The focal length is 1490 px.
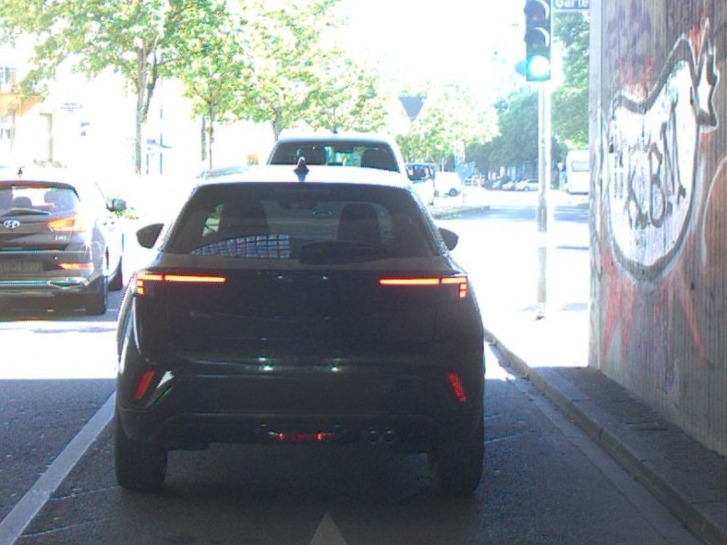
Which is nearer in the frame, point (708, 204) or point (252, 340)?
point (252, 340)

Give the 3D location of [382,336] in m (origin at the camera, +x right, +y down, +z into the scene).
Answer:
(0.08, 0.26, 6.55)

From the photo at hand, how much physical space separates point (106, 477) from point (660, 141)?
413 centimetres

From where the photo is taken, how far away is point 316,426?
6502mm

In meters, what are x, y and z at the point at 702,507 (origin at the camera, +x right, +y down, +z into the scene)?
(1.54, 1.02, 6.93)

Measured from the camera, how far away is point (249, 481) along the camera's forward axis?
663cm

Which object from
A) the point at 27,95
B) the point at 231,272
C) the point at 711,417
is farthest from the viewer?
the point at 27,95

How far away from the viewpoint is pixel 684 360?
29.1ft

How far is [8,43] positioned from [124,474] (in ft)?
150

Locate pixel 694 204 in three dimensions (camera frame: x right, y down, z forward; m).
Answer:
(1.91, -0.37, 8.64)

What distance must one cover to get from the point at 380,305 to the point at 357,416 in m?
0.47

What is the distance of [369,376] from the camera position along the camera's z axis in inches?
257

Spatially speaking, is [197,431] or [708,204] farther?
[708,204]

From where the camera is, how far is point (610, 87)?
10981 mm

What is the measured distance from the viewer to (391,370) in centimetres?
654

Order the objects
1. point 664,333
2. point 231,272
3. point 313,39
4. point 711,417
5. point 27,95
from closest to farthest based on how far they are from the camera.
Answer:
point 231,272 → point 711,417 → point 664,333 → point 27,95 → point 313,39

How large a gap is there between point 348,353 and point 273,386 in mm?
353

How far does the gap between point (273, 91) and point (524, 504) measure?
58713 mm

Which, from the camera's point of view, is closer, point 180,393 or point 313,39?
point 180,393

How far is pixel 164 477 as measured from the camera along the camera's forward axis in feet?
22.1

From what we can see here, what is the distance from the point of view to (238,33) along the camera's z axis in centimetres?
5264

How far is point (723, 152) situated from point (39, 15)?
4517 cm

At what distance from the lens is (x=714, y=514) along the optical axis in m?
6.80
